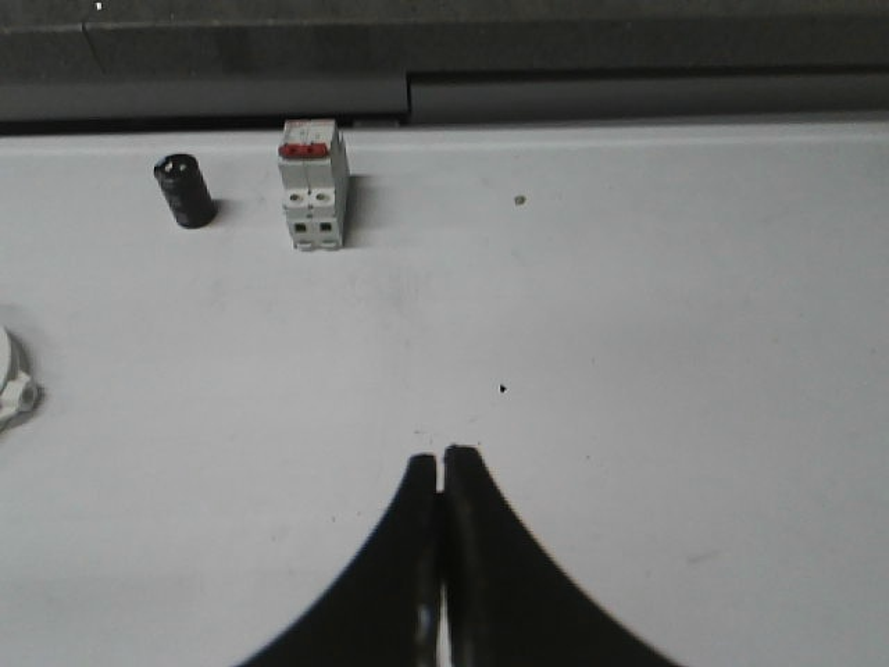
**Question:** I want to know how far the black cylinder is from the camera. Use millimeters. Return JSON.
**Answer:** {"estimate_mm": 475}

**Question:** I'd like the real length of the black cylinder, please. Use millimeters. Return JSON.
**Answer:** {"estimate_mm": 52}

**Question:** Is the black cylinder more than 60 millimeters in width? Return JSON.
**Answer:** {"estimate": false}

